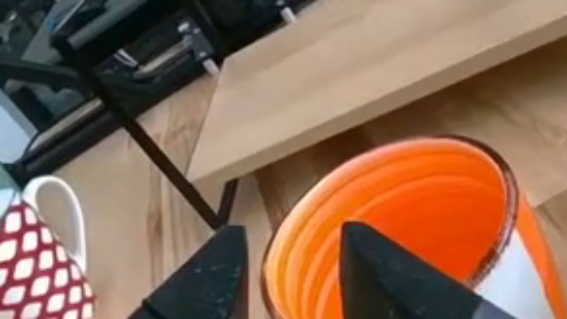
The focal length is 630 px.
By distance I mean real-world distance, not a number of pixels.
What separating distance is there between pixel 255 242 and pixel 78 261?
145 mm

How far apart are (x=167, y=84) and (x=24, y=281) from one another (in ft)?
1.255

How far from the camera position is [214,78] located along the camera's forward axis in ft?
2.336

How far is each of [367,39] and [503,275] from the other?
1.034ft

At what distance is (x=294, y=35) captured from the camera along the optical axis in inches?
21.69

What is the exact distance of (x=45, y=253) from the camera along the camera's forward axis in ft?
1.399

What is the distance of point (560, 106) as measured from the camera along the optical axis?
0.371m

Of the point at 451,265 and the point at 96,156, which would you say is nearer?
the point at 451,265

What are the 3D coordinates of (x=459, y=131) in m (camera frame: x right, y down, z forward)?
(0.108, -0.018, 0.402)

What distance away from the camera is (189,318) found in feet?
0.232

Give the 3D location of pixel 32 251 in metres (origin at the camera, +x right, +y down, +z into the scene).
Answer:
(-0.171, 0.063, 0.416)

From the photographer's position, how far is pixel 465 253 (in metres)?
0.239

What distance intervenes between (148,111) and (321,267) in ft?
1.811

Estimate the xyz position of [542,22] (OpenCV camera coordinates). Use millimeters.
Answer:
(143, -76, 359)

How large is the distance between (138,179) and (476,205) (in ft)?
1.448

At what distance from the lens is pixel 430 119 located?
0.427 m

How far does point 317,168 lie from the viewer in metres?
0.455

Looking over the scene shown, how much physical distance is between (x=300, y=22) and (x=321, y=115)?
182mm

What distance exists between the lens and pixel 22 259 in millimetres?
410
